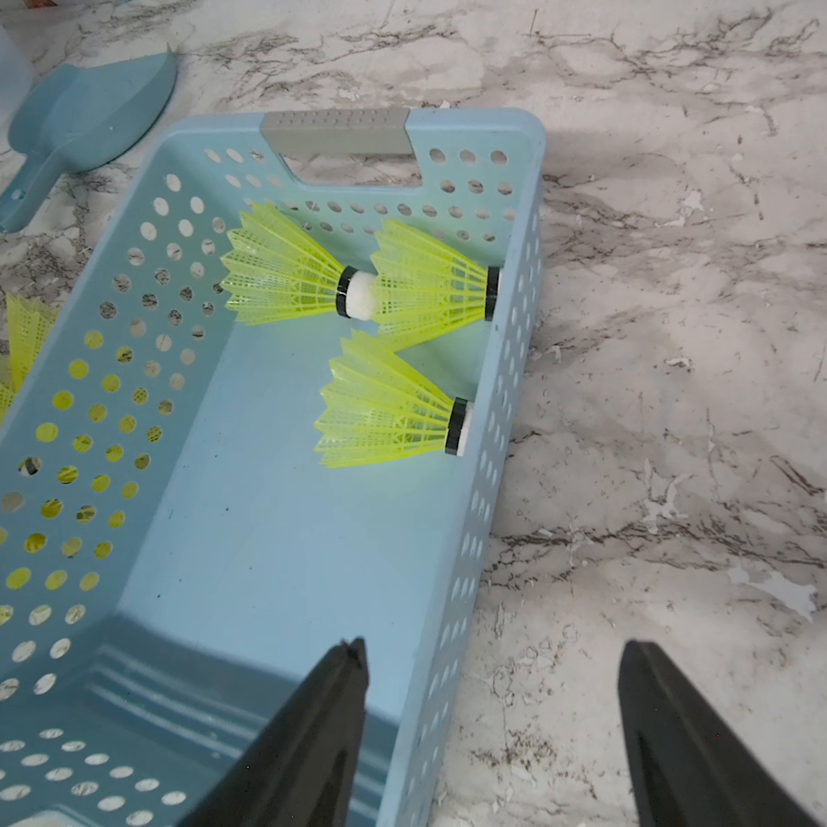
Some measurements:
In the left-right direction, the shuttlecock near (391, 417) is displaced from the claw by 4cm left.
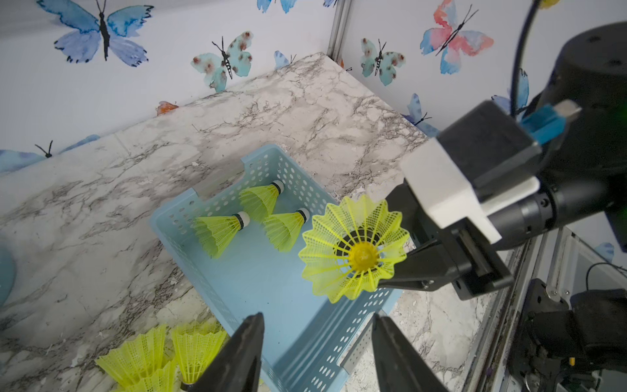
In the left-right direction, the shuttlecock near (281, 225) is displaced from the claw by 6cm left.
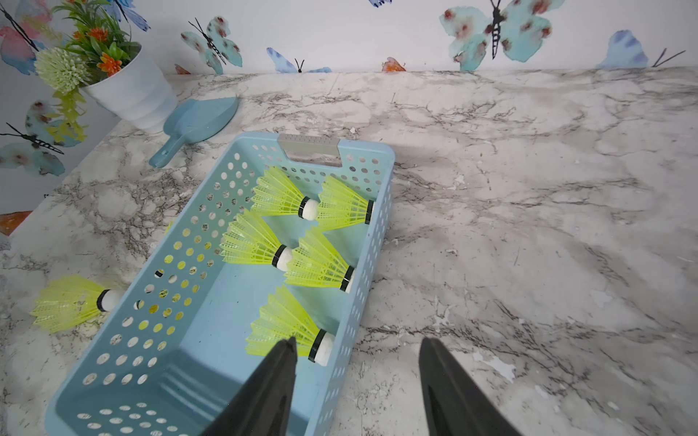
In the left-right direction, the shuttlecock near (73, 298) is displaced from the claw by 34cm left.
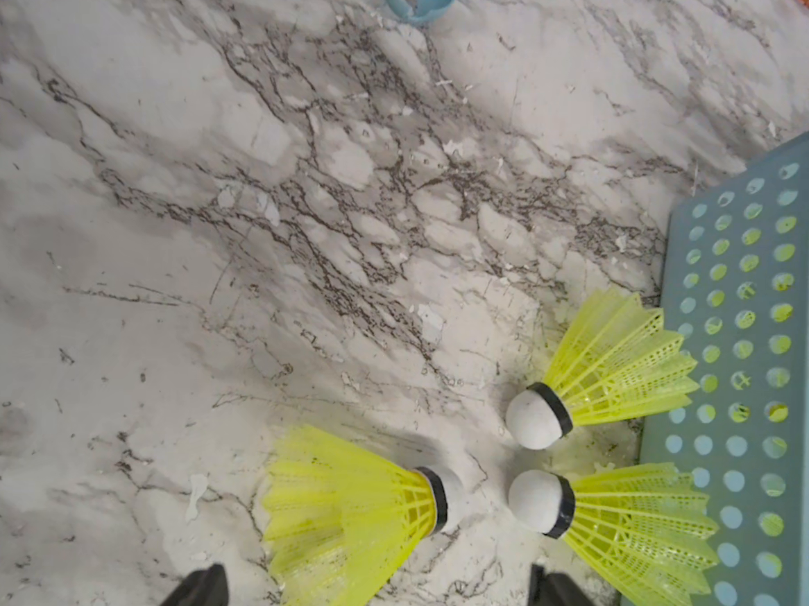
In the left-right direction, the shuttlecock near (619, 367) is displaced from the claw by 11cm right.
